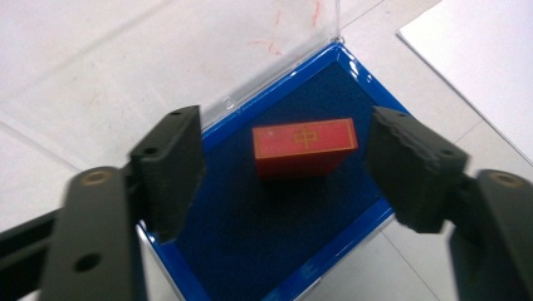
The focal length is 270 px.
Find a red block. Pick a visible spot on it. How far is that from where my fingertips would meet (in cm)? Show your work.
Where the fingertips would meet: pixel (278, 138), depth ≈ 10.8 cm
Red block: pixel (304, 147), depth ≈ 9.3 cm
Ahead = object depth − fingertip depth = 9.3 − 10.8 = -1.5 cm
Right of the fingertips ≈ 0.8 cm
Down from the fingertips ≈ 0.4 cm
Distance = √(ahead² + right² + down²) = √((-1.5)² + 0.8² + 0.4²) = 1.7 cm
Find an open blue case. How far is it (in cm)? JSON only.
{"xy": [351, 236], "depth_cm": 11.7}
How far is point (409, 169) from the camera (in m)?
0.074
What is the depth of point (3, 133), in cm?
14.6
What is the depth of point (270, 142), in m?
0.094
